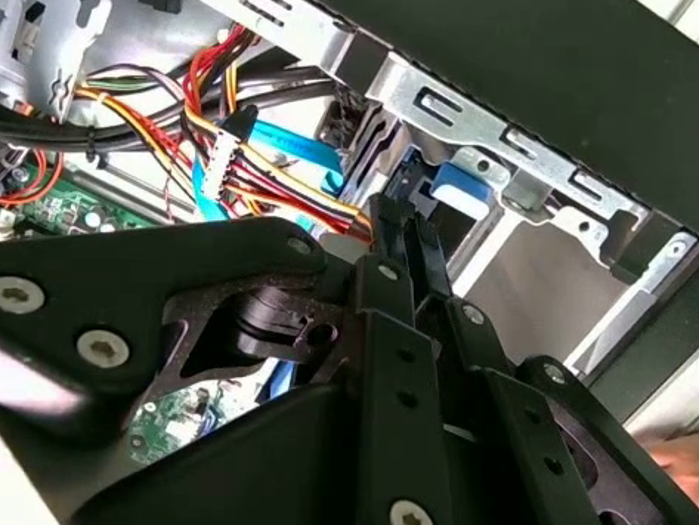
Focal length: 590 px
Of point (96, 166) and point (83, 36), nearest the camera position is point (83, 36).
The photo places point (185, 300) at a depth of 0.09 meters.
Point (288, 192) and point (287, 309) differ in depth, and the closer of them is point (287, 309).
The z-distance from the camera to point (531, 157) is 0.15 meters.
The estimated depth of point (84, 176) from the camera is 0.32 meters.
